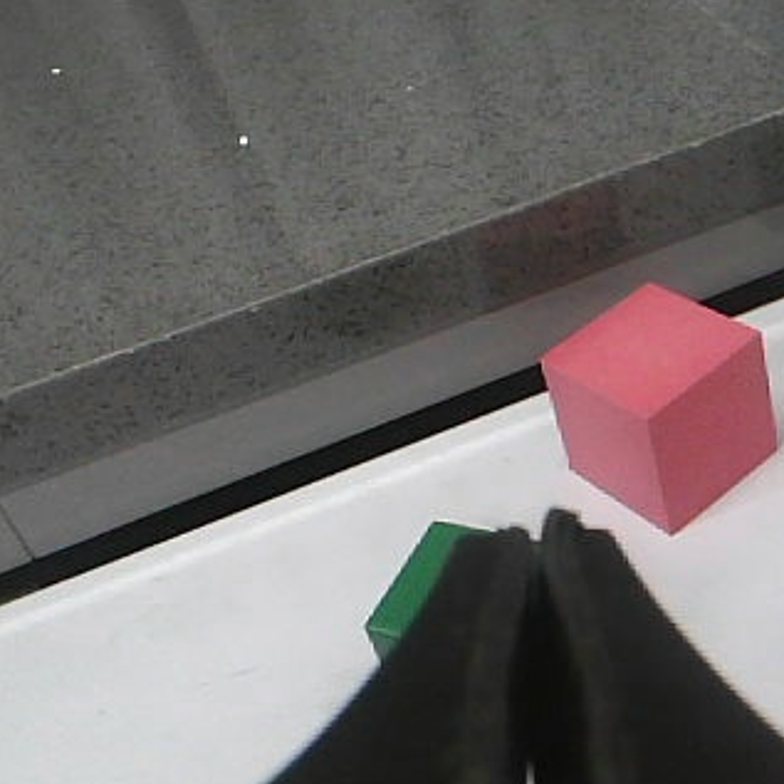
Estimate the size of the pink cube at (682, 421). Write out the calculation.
Physical size ≈ 8.1 cm
Edge pixels: (600, 317), (732, 484)
Size in pixels = √((732 - 600)² + (484 - 317)²) = 213 px
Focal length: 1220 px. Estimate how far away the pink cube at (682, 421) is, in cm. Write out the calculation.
Distance = focal length × physical size / size in pixels = 1220 × 8.1 / 213 = 46.4 cm
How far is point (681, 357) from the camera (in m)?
0.445
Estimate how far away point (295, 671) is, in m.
0.448
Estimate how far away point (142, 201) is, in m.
0.573
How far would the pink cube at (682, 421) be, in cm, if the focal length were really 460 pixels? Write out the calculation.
Distance = focal length × physical size / size in pixels = 460 × 8.1 / 213 = 17.5 cm
